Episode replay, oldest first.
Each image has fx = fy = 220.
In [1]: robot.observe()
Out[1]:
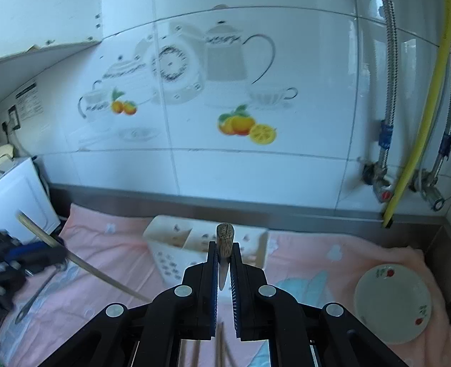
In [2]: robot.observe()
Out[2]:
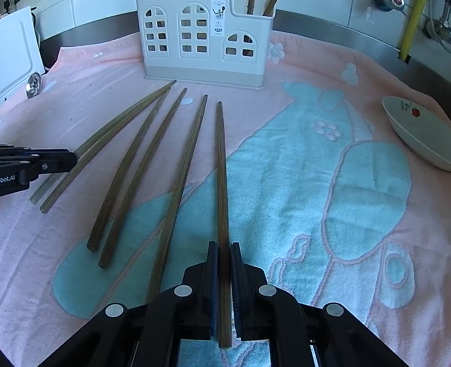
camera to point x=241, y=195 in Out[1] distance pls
43.8 cm
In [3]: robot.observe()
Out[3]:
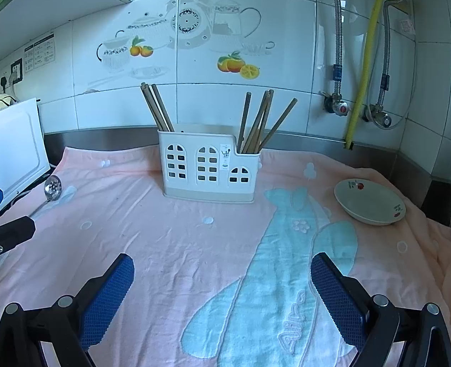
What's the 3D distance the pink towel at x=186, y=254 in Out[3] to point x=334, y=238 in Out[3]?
26.4 cm
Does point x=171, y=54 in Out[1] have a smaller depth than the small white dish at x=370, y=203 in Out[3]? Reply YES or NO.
YES
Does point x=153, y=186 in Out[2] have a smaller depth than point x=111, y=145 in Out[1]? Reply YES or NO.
YES
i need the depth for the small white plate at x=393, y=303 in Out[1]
29.0 cm
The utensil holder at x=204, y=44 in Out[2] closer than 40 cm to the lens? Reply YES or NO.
YES
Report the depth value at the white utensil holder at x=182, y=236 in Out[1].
37.1 cm
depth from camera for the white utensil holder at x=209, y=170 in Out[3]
41.7 cm
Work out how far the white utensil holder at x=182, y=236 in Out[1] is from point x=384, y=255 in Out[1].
41.6 cm
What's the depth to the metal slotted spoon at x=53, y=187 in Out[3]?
41.7 cm
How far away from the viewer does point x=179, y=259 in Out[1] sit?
32.2 cm
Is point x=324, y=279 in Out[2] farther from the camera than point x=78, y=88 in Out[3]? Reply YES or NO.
NO
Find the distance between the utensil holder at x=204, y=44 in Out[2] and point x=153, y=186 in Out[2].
20.9 cm
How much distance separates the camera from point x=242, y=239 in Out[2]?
13.4 cm
